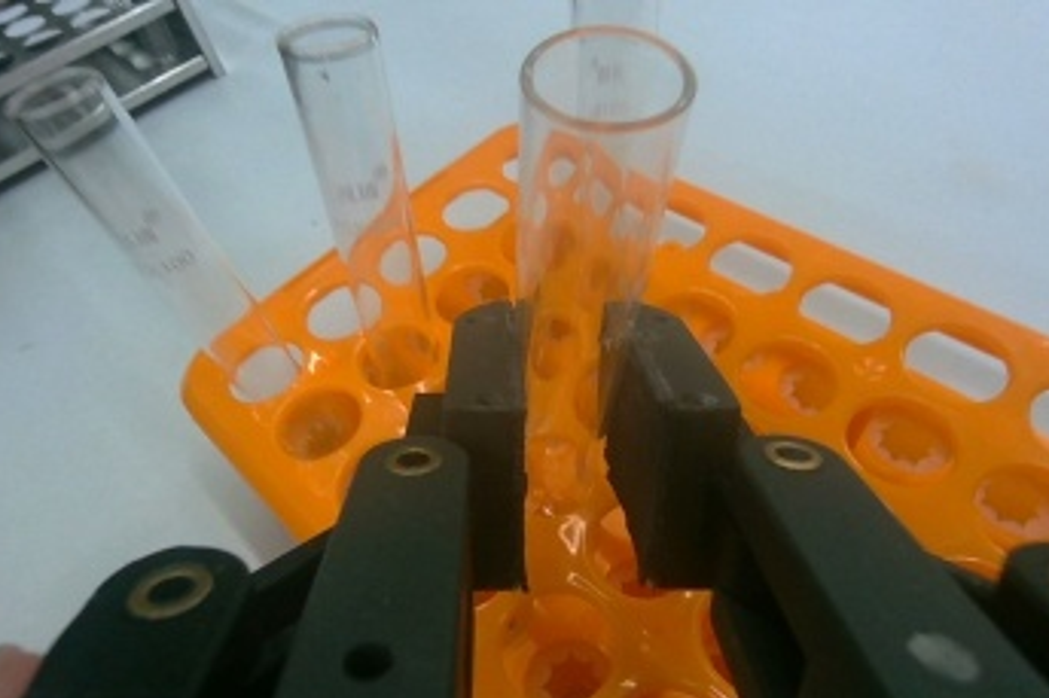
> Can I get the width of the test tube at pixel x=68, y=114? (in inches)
Roughly 0.5 inches.
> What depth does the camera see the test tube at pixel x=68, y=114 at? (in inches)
Roughly 3.9 inches.
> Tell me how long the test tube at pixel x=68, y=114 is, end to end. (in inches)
Roughly 2.8 inches.
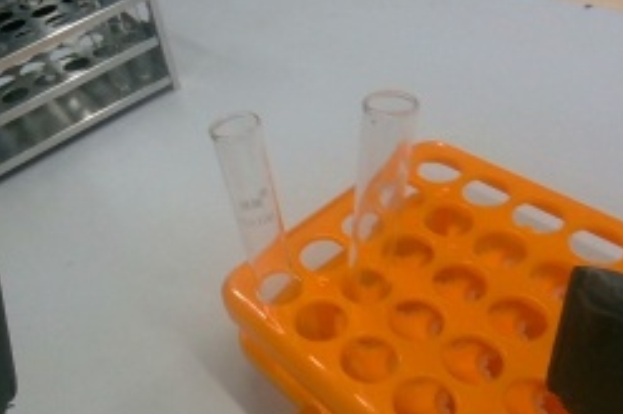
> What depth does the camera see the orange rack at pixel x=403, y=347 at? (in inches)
Roughly 6.9 inches.
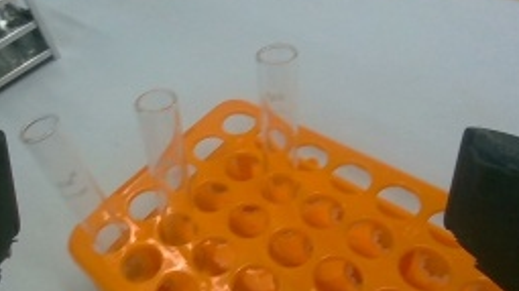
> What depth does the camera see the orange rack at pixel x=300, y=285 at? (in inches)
Roughly 6.6 inches.
